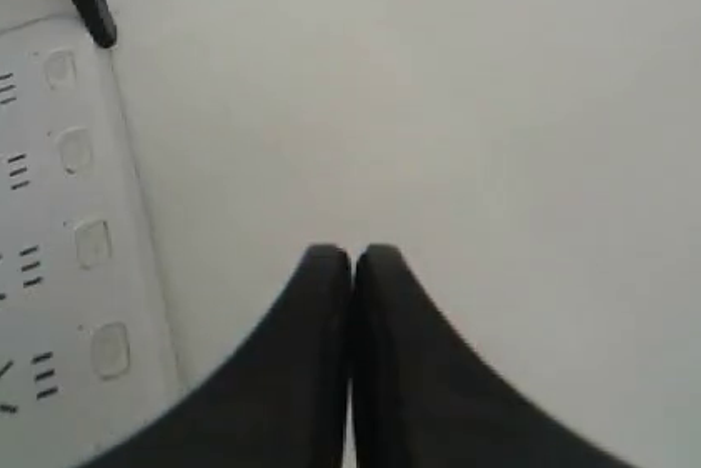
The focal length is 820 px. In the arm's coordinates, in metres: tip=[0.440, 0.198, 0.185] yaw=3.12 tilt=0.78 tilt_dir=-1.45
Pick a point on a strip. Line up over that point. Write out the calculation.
Strip: at (59, 252)
Where the gripper would land: (410, 424)
Error right in the picture ≈ -0.135 m
Error up in the picture ≈ 0.061 m
Picture right, in the arm's axes = (cos(yaw), sin(yaw)) = (cos(3.12), sin(3.12)) = (-1.000, 0.022)
Picture up, in the arm's axes = (-sin(yaw), cos(yaw)) = (-0.022, -1.000)
Move = error right * picture right + error up * picture up = -0.135 * (-1.000, 0.022) + 0.061 * (-0.022, -1.000) = (0.134, -0.064) m
New position = tip + move = (0.440, 0.198) + (0.134, -0.064) = (0.574, 0.134) m
Length of the move = sqrt(0.134^2 + (-0.064)^2) = 0.148 m
Lined up to begin with (within 0.02 m)? 0.148 >= 0.02, so no
